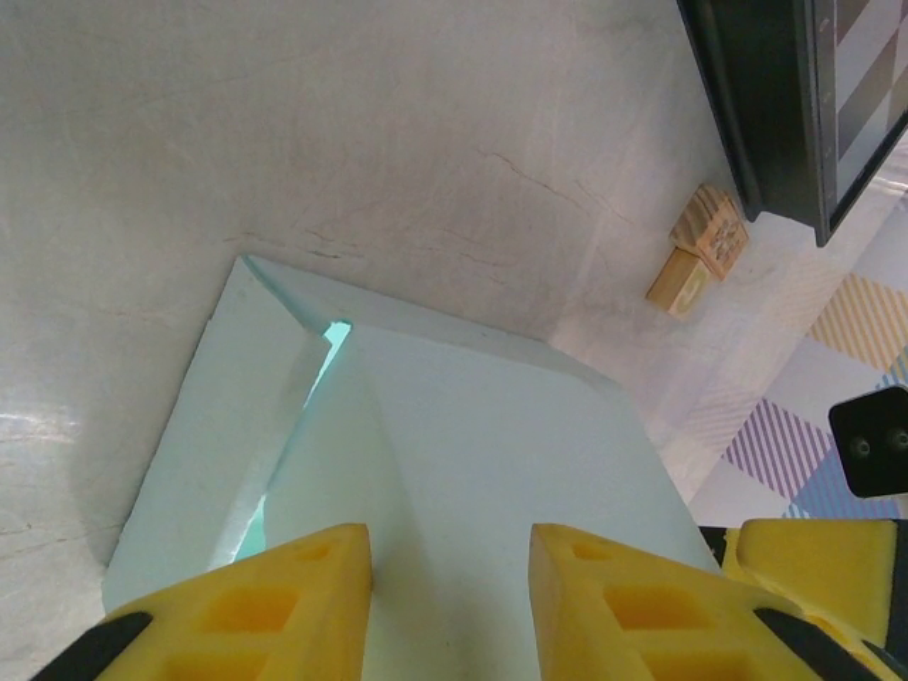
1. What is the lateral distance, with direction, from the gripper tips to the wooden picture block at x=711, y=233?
12.8 cm to the right
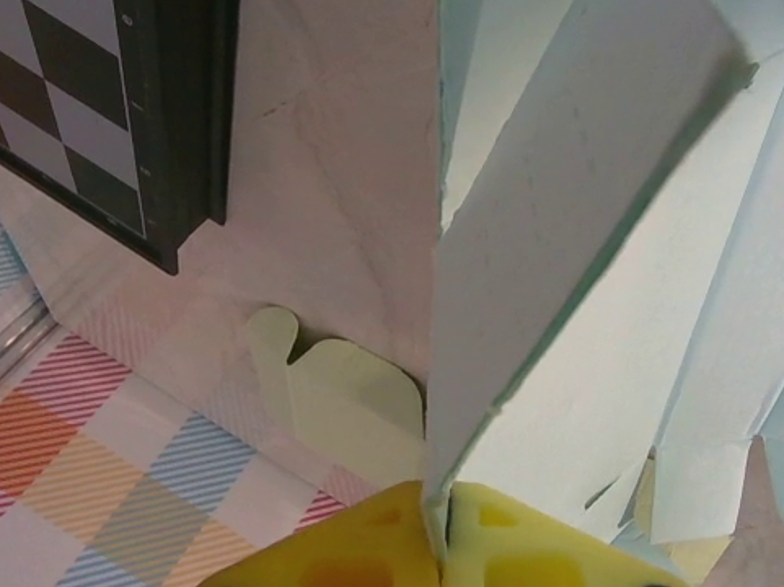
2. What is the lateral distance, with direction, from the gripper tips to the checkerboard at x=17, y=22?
15.1 cm to the left
